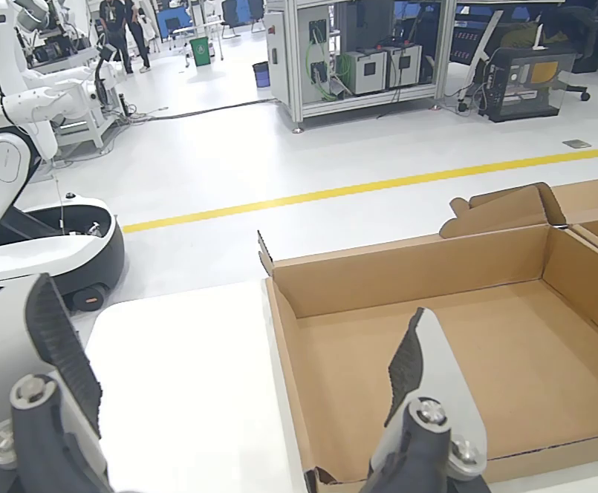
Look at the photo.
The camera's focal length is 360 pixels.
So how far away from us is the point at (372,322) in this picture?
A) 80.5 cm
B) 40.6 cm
B) 40.6 cm
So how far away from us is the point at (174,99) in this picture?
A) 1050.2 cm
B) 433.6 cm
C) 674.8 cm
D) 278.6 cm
B) 433.6 cm
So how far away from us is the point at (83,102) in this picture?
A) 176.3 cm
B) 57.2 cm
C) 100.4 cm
C) 100.4 cm
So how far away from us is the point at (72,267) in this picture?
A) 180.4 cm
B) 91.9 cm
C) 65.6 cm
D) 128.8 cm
D) 128.8 cm
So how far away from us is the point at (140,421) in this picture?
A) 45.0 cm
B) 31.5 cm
B) 31.5 cm
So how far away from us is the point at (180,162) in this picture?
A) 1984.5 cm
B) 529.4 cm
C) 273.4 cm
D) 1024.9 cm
C) 273.4 cm
